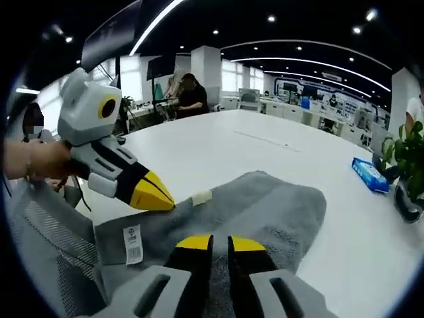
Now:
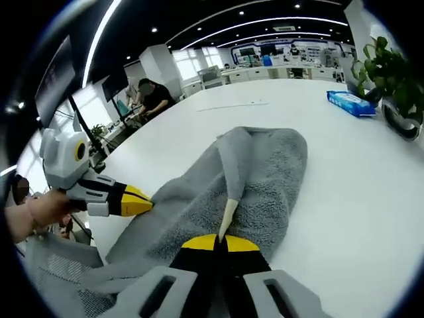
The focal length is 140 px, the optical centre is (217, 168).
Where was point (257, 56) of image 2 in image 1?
[297, 94]
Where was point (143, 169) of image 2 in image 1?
[164, 167]
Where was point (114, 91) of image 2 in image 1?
[157, 73]
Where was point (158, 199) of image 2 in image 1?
[179, 208]
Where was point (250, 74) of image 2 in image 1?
[286, 110]
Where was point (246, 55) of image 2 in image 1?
[287, 90]
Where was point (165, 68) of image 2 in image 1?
[210, 72]
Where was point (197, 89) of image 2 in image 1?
[233, 105]
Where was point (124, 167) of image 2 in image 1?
[143, 154]
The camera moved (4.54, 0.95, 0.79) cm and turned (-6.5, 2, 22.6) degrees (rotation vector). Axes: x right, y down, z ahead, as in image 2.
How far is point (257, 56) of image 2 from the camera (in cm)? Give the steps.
In image 1: (297, 94)
Lens distortion: too large to triangulate
Depth ≈ 402.5 cm
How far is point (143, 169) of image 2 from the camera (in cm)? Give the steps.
In image 1: (164, 167)
Lens distortion: too large to triangulate
Depth ≈ 31.5 cm
